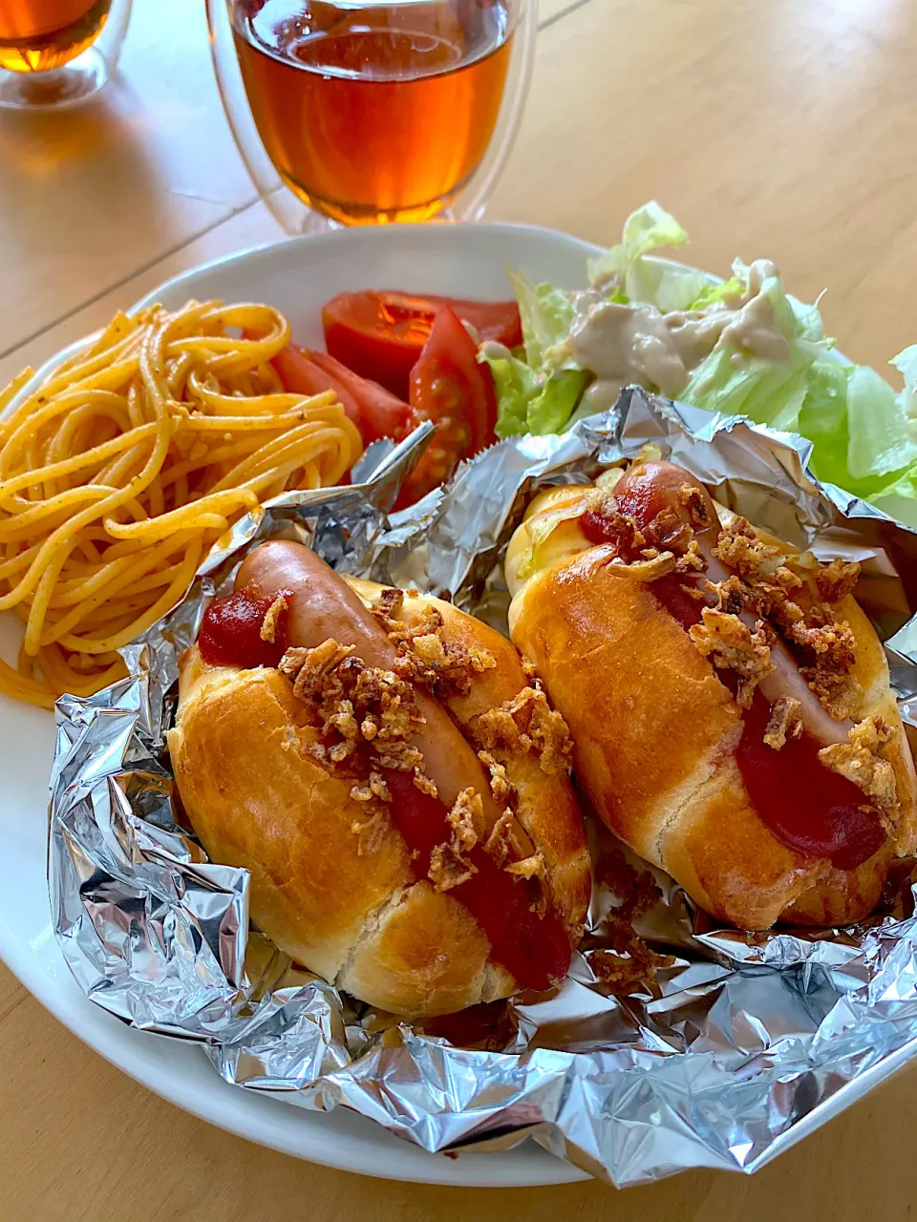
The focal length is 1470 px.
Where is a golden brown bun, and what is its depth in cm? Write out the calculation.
Location: (323, 840)
Edges: (176, 723), (572, 942)
Apparent size = sqrt((572 - 176)^2 + (942 - 723)^2) = 453 px
True size: about 8.7 cm
Distance = focal length * true size / apparent size = 1470 * 8.7 / 453 = 28.2 cm
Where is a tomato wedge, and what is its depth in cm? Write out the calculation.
Location: (449, 405)
Edges: (424, 495), (451, 306)
Apparent size = sqrt((451 - 424)^2 + (495 - 306)^2) = 191 px
True size: about 5.2 cm
Distance = focal length * true size / apparent size = 1470 * 5.2 / 191 = 40.0 cm
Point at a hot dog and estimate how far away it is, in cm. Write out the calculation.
Location: (382, 787)
Edges: (235, 581), (536, 989)
Apparent size = sqrt((536 - 235)^2 + (989 - 581)^2) = 507 px
True size: about 9.8 cm
Distance = focal length * true size / apparent size = 1470 * 9.8 / 507 = 28.4 cm
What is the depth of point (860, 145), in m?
0.52
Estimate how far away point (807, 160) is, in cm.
51.0
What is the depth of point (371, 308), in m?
0.42
